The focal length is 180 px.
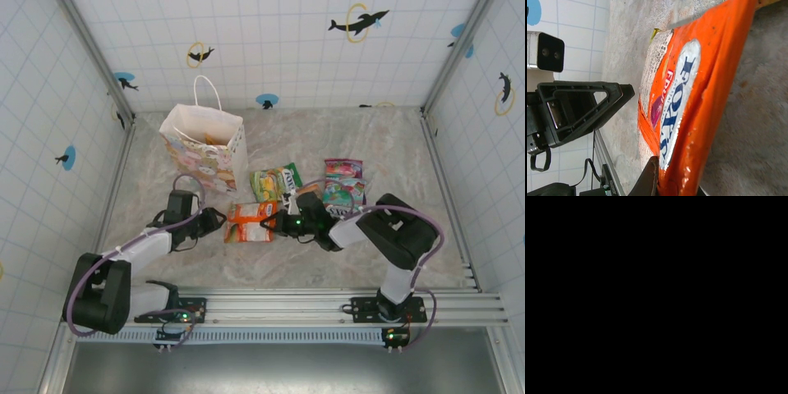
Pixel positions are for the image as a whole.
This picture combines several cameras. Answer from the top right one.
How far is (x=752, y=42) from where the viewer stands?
0.10m

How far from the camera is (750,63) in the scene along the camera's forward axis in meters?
0.10

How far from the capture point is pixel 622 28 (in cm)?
34.9

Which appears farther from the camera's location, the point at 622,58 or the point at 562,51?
the point at 622,58

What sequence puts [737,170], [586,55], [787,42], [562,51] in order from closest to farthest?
[787,42] → [737,170] → [562,51] → [586,55]

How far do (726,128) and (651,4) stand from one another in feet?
0.62

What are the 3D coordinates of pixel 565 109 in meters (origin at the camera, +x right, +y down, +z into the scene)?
(-0.096, 0.012, 0.187)

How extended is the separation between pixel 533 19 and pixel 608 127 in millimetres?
374

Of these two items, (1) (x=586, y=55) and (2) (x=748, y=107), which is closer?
(2) (x=748, y=107)

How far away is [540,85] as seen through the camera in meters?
0.18

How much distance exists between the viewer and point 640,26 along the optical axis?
0.26 metres

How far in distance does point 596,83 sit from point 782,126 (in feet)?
0.53

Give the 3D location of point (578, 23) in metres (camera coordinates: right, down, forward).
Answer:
(-0.244, -0.232, 0.556)

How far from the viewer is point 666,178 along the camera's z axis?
0.223 feet

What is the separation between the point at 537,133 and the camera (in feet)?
0.57

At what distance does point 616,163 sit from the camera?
36.9 cm

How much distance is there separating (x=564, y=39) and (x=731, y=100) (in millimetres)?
578

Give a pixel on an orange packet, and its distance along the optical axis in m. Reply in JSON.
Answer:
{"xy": [697, 92], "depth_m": 0.064}
